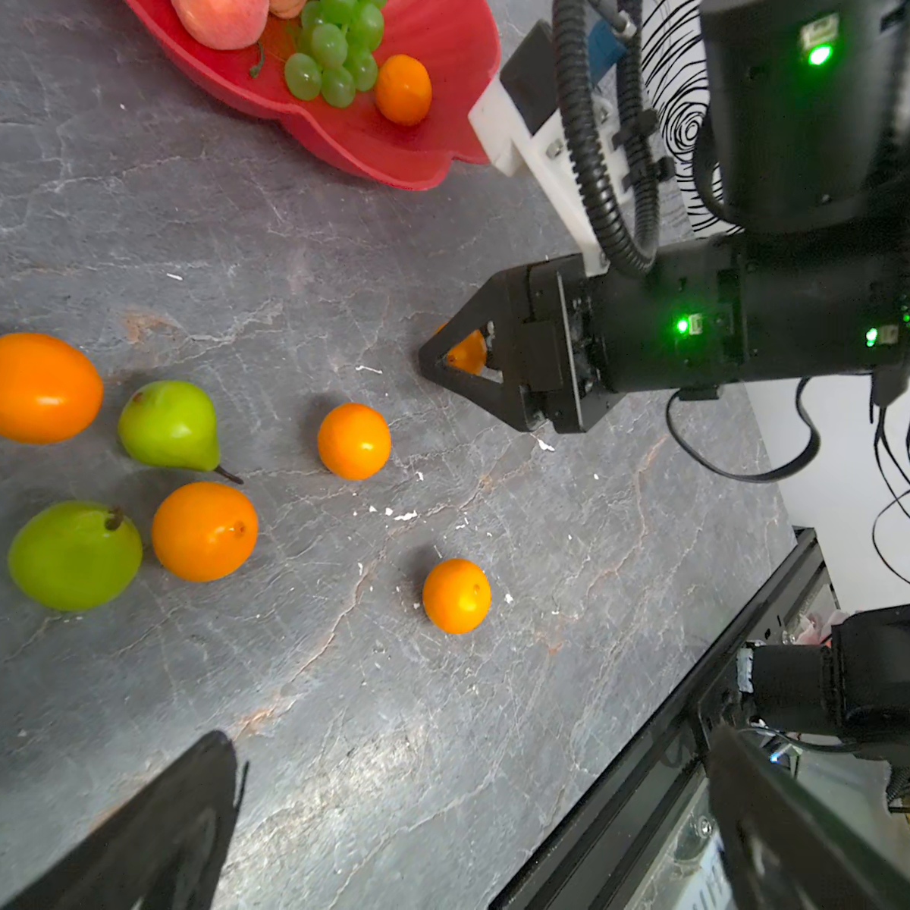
The gap between the jaw tips and the red scalloped fruit bowl @ [447, 32] is about 39 cm.
